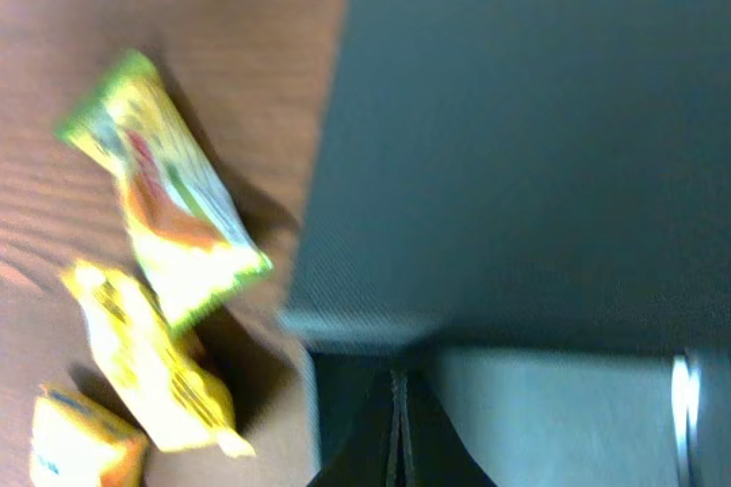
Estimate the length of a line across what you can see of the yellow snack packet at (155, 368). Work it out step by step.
Physical span: about 10.2 cm
Edges: (77, 261), (211, 444)
Apparent span = sqrt((211 - 77)^2 + (444 - 261)^2) = 227 px
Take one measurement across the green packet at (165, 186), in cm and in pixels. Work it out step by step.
Physical span: about 4.2 cm
Edges: (123, 211), (208, 161)
Apparent span = sqrt((208 - 123)^2 + (211 - 161)^2) = 99 px
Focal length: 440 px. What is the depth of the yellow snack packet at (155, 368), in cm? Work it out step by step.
Distance from the camera = focal length * physical span / apparent span = 440 * 10.2 / 227 = 19.8 cm
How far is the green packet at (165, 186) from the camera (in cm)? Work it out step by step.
Distance from the camera = focal length * physical span / apparent span = 440 * 4.2 / 99 = 18.7 cm
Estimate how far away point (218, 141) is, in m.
0.20
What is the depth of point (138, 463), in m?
0.23
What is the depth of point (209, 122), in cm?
20.3
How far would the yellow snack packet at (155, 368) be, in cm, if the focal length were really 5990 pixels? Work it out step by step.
Distance from the camera = focal length * physical span / apparent span = 5990 * 10.2 / 227 = 269.2 cm
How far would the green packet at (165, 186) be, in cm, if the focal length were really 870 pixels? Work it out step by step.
Distance from the camera = focal length * physical span / apparent span = 870 * 4.2 / 99 = 36.9 cm
